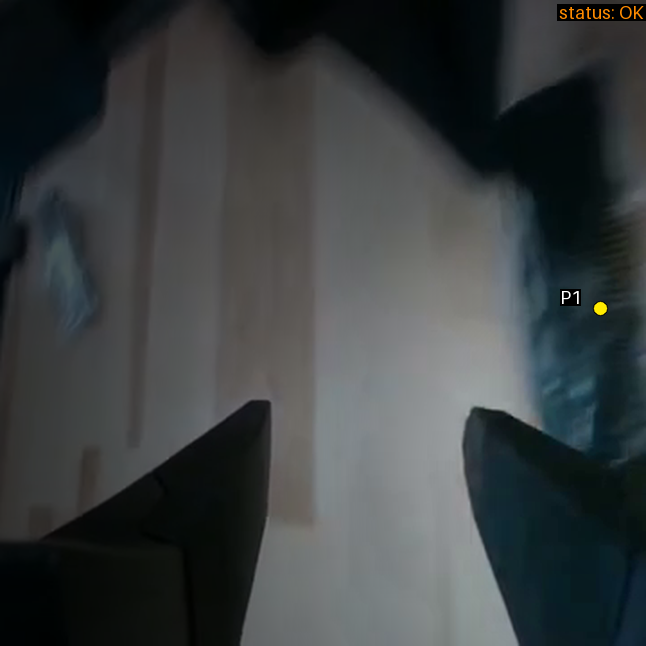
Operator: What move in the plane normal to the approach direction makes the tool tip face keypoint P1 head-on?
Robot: 5.5 cm right and 1.2 cm up
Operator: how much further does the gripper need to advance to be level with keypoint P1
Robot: 3.2 cm
